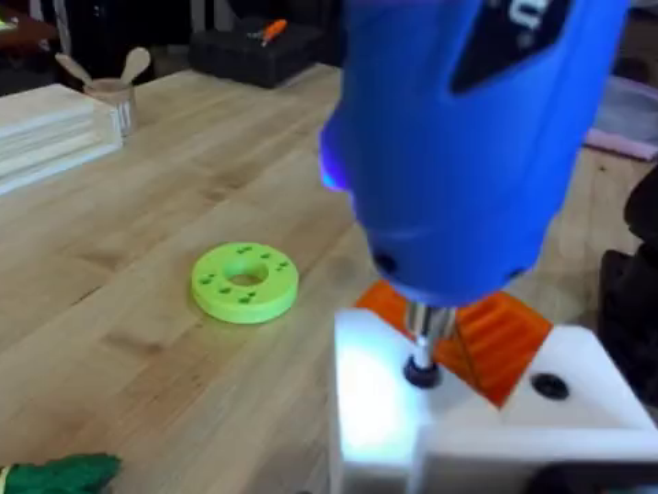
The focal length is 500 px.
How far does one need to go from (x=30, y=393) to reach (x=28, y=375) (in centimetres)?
1.6

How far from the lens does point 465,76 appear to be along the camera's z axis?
0.061 meters

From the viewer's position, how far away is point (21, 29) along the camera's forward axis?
1.399 meters

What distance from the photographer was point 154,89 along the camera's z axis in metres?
0.800

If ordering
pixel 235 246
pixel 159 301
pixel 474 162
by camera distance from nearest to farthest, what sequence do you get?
pixel 474 162
pixel 159 301
pixel 235 246

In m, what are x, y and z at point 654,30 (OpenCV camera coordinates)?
(1.151, -0.764, 1.824)

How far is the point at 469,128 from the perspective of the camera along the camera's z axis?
0.064m

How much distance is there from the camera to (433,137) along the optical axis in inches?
2.58

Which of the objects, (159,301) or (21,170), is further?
(21,170)

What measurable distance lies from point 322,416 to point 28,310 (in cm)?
24.5

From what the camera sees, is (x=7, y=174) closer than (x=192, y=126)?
Yes

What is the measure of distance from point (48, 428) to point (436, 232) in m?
0.322

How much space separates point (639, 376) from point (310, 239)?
11.87 inches

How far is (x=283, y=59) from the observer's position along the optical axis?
2.796ft

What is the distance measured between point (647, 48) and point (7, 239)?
7.005ft

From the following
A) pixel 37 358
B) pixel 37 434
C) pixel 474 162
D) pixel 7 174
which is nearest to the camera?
pixel 474 162

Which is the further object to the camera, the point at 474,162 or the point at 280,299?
the point at 280,299

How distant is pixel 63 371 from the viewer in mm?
341

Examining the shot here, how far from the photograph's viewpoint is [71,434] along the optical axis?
30.4 centimetres

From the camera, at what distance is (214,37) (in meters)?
0.870

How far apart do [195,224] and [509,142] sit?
469mm

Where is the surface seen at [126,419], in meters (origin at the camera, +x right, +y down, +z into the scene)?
(-0.131, 0.111, 0.317)

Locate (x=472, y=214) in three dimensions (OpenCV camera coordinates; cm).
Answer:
(2.0, -0.5, 7.1)
